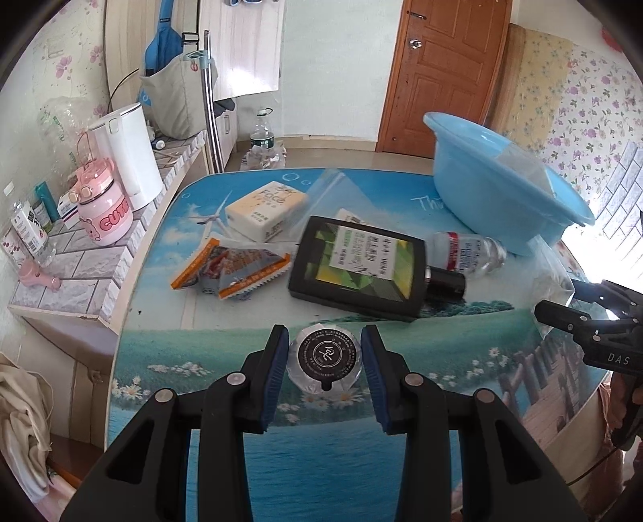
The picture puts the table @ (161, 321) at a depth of 14.6 cm.
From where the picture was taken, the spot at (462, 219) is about 23.9 cm away.
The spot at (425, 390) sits 6.8 cm from the camera.
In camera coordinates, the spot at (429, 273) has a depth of 15.7 cm.
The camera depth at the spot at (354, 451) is 10.5 cm.
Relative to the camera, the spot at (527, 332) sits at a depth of 15.7 cm.
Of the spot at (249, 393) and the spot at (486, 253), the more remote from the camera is the spot at (486, 253).
